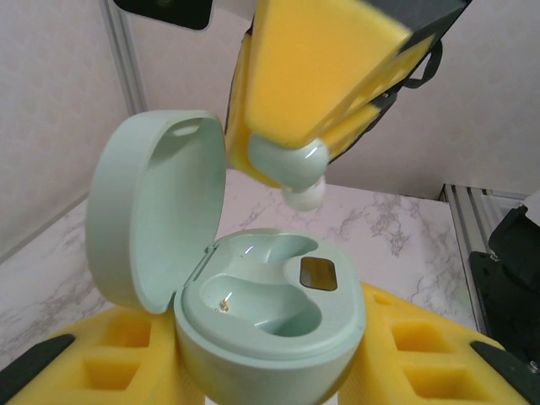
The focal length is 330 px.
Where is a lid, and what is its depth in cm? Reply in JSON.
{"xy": [158, 189], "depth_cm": 7.4}
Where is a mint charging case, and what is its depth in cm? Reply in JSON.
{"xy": [267, 301], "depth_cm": 7.1}
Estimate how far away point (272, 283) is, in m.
0.073
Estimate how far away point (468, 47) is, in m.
0.551
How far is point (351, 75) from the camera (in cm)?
7.1
